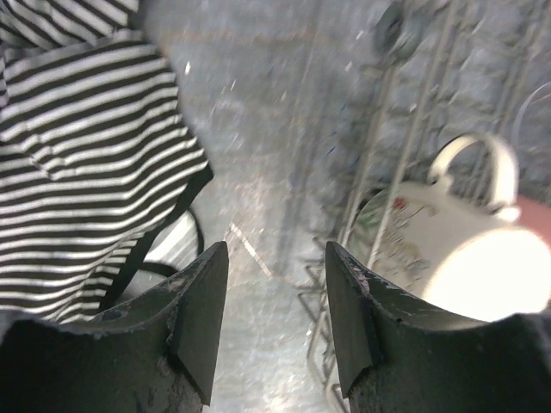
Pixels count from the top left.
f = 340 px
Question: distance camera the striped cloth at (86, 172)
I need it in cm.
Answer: 20.1 centimetres.

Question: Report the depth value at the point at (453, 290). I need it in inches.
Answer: 8.0 inches.

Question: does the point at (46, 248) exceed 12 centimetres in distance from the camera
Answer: Yes.

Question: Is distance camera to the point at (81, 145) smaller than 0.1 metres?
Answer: No.

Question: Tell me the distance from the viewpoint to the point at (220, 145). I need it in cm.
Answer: 25.5 centimetres.

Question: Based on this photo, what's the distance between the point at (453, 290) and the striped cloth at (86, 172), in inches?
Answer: 9.2 inches.

